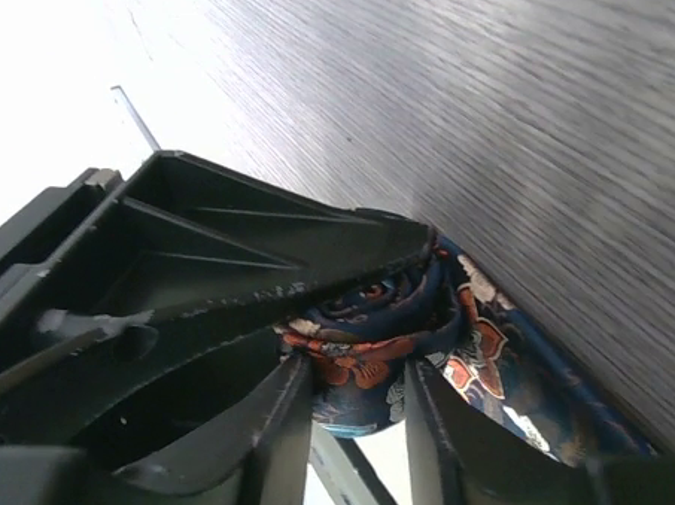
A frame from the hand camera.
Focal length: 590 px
Prompt: How far does the spot at pixel (265, 17) lie from the point of view of this shot? I need it in cm.
Response: 21.5 cm

Prompt: Estimate the camera's range to the spot at pixel (60, 166). I need it in cm.
Response: 78.8 cm

Prompt: Looking at this photo, what's the depth of the spot at pixel (483, 438)? I need it in cm.
Response: 8.6 cm

Prompt: Which of the spot at pixel (370, 417) and the spot at pixel (414, 382) is the camera farther from?
Response: the spot at pixel (370, 417)

